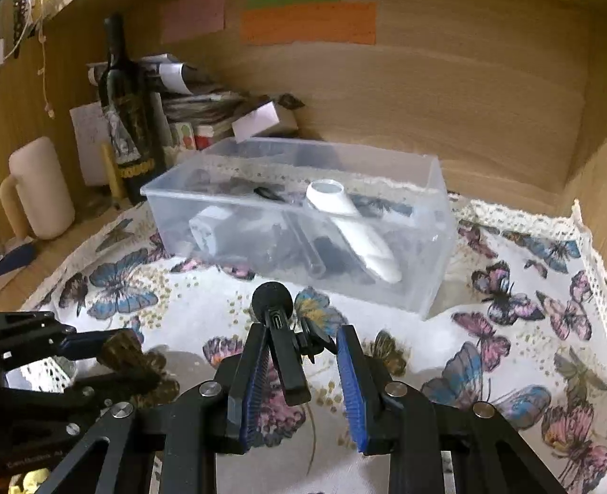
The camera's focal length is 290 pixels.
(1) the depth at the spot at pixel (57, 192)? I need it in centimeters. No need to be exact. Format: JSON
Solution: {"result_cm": 32}
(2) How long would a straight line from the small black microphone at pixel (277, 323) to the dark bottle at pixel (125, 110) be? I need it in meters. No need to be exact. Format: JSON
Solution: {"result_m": 0.35}
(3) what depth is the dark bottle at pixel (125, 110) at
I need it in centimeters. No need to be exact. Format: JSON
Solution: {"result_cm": 30}
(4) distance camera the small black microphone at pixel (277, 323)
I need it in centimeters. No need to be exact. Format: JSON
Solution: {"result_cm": 13}
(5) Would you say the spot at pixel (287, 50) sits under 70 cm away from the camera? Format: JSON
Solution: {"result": true}
